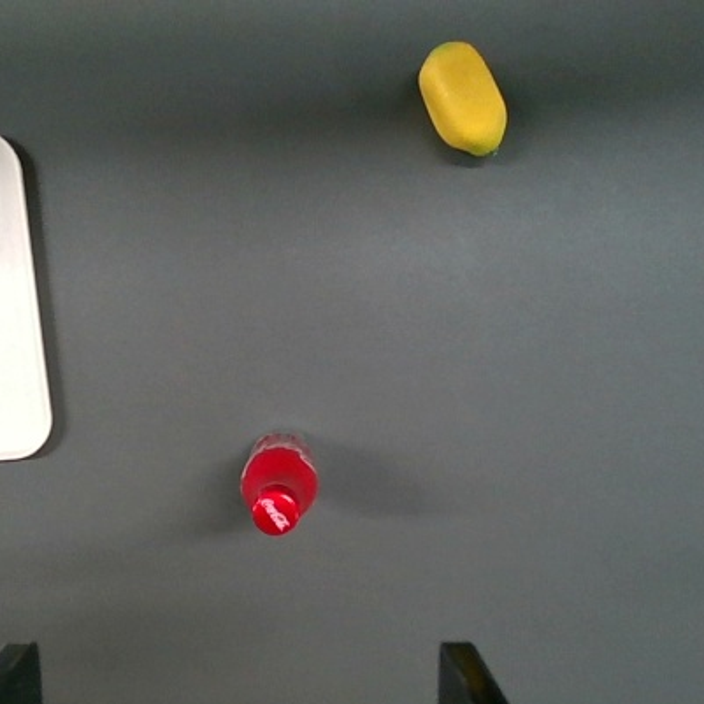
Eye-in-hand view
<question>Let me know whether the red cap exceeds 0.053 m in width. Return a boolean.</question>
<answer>False</answer>
